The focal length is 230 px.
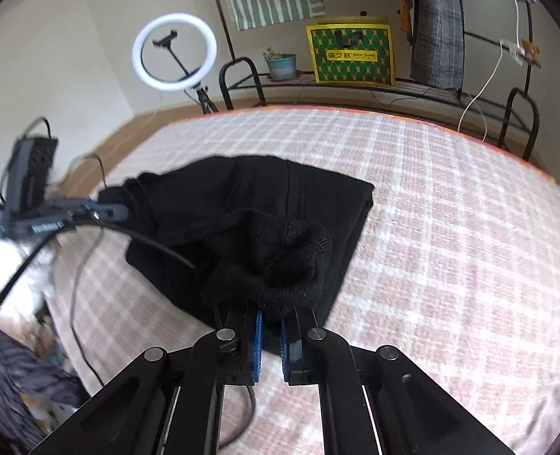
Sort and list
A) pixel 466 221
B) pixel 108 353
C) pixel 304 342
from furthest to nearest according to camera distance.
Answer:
1. pixel 466 221
2. pixel 108 353
3. pixel 304 342

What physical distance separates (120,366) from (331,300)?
0.226m

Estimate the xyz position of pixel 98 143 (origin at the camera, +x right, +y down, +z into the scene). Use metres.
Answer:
(-1.995, -0.933, 1.897)

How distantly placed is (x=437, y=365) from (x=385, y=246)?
12.6 centimetres

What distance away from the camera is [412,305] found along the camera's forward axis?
6.72 inches

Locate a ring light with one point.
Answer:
[174, 51]

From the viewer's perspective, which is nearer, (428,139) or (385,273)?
(385,273)

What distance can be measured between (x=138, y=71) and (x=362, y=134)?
0.617m

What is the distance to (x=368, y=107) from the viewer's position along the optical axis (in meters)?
1.012

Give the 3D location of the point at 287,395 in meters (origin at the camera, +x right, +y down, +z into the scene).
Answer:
(0.007, 0.126, 0.144)

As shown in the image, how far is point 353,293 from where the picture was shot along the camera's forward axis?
19.1 cm

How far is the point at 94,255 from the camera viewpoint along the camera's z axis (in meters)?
0.302

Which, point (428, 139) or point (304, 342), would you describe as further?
point (428, 139)

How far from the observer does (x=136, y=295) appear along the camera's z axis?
9.02 inches

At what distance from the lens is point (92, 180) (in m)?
1.271

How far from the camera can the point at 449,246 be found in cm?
19.8

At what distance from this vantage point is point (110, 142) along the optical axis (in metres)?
1.794

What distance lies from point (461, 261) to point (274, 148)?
1.021ft
